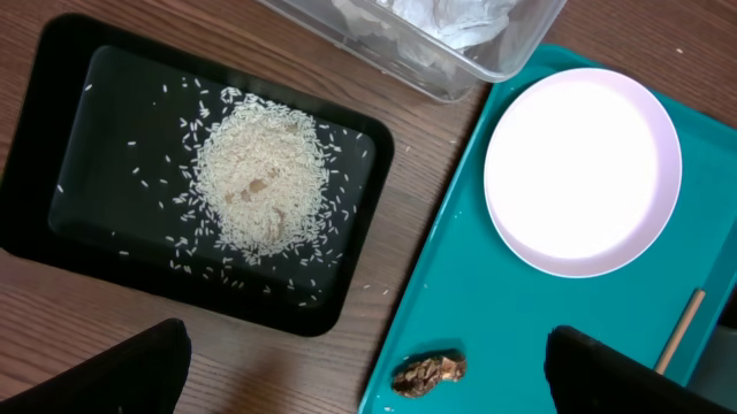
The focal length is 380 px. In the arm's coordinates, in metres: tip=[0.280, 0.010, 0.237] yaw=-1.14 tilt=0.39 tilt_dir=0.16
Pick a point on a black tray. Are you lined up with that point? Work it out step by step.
Black tray: at (83, 213)
Spot straight below the gripper: (339, 223)
Offset right in the picture: about -0.218 m
Offset up in the picture: about 0.009 m
Picture right, in the arm's axes = (cos(yaw), sin(yaw)) = (cos(-1.14), sin(-1.14)) = (0.418, -0.909)
Picture up, in the arm's axes = (-sin(yaw), cos(yaw)) = (0.909, 0.418)
Move = offset right * picture right + offset up * picture up = -0.218 * (0.418, -0.909) + 0.009 * (0.909, 0.418) = (-0.083, 0.202) m
Target = tip + move = (0.280, 0.010) + (-0.083, 0.202) = (0.197, 0.212) m
Distance to move = sqrt((-0.083)^2 + 0.202^2) = 0.218 m
Lined up (within 0.02 m)? 0.218 >= 0.02, so no
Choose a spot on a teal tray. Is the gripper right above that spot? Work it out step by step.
Teal tray: at (485, 306)
Spot straight below the gripper: (339, 223)
Offset right in the picture: about 0.138 m
Offset up in the picture: about -0.081 m
Picture right, in the arm's axes = (cos(yaw), sin(yaw)) = (cos(-1.14), sin(-1.14)) = (0.418, -0.909)
Picture up, in the arm's axes = (-sin(yaw), cos(yaw)) = (0.909, 0.418)
Move = offset right * picture right + offset up * picture up = 0.138 * (0.418, -0.909) + (-0.081) * (0.909, 0.418) = (-0.016, -0.159) m
Target = tip + move = (0.280, 0.010) + (-0.016, -0.159) = (0.264, -0.149) m
Distance to move = sqrt((-0.016)^2 + (-0.159)^2) = 0.160 m
Lined up (within 0.02 m)? 0.160 >= 0.02, so no
